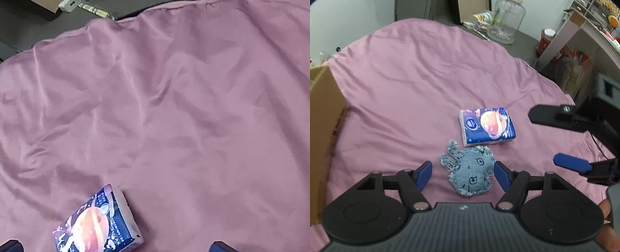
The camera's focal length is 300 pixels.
[request] Would you say point <38, 167> or point <143, 158> is farther from the camera?
[reply] point <38, 167>
[request] how far away is the tissue pack at <96, 234> from the camera in this shot
[reply] about 209 mm
[request] Where along the depth axis is point <27, 213>, counting from the camera?
[reply] about 291 mm
